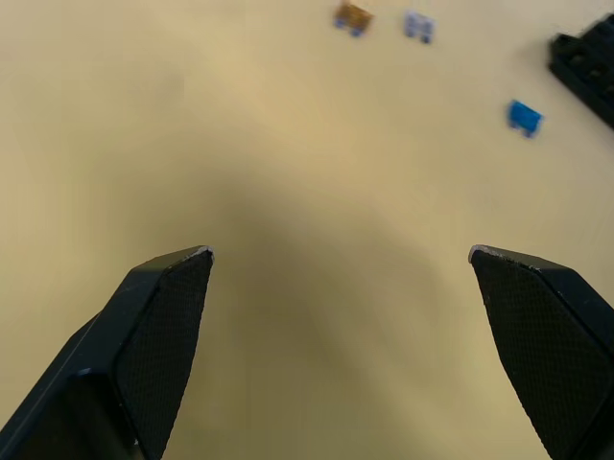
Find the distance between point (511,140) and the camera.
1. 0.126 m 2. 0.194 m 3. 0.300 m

2.

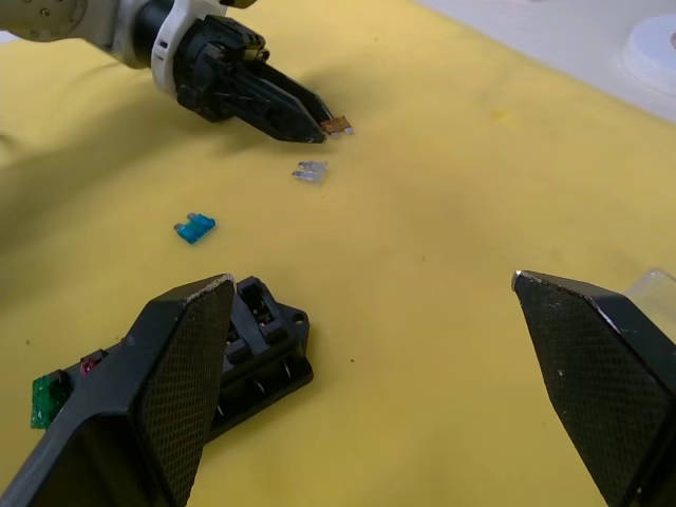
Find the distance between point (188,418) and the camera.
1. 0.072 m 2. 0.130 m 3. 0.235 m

1.

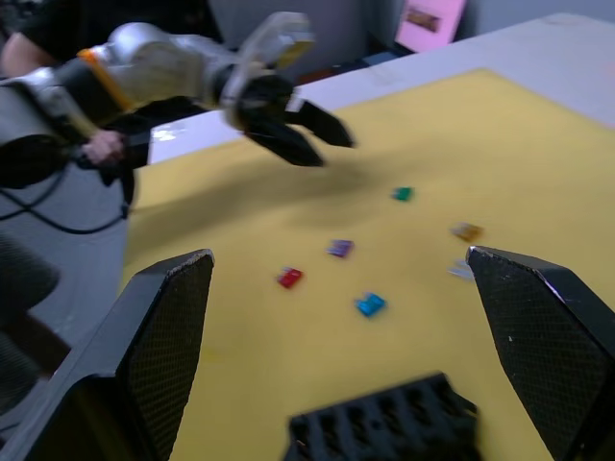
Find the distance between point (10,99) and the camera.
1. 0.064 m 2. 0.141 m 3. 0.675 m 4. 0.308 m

4.

